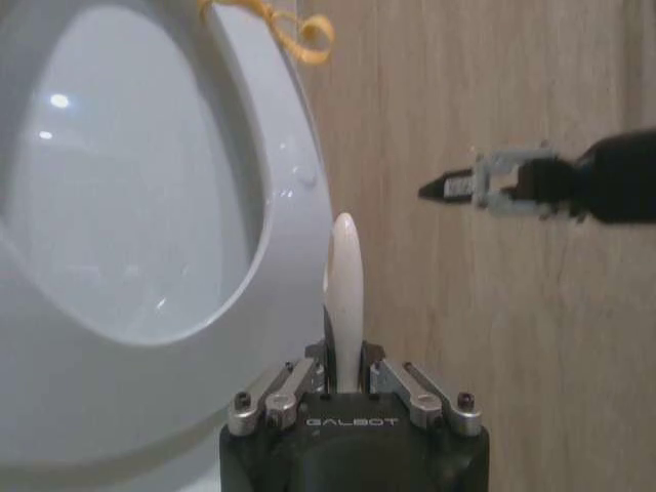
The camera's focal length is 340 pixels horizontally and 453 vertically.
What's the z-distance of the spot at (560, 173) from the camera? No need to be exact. 25 cm
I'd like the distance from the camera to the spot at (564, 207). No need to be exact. 26 cm
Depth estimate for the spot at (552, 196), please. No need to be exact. 26 cm
